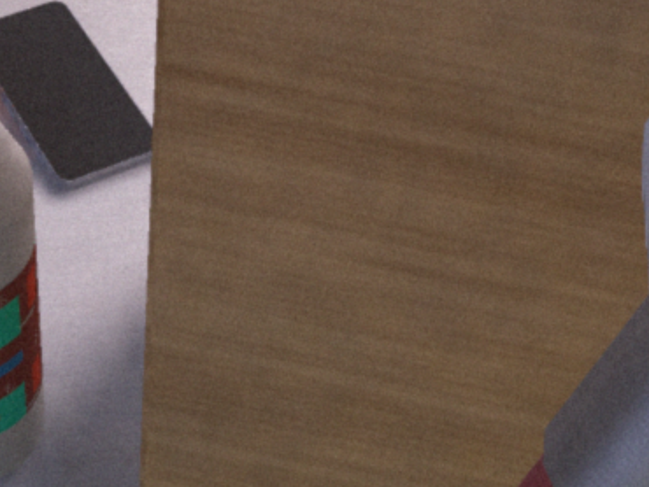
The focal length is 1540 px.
The actual distance between pixel (35,107) and the phone at (62,95) is close to 1.8 cm.
Between pixel (2,20) and pixel (644,358), the object deeper in the scene is pixel (2,20).
Of pixel (328,197) and the phone at (62,95), the more remote from the camera is the phone at (62,95).
Pixel (35,107) sits 90.6 cm from the camera.
In terms of distance to the camera, between pixel (427,172) and pixel (28,60) the larger belongs to pixel (28,60).
The distance between the lens and pixel (488,389) is 52.9 cm.
Pixel (488,389) and pixel (328,197) sit about 10.5 cm from each other.
The segment joining pixel (28,60) and pixel (427,172) has a length of 53.2 cm.
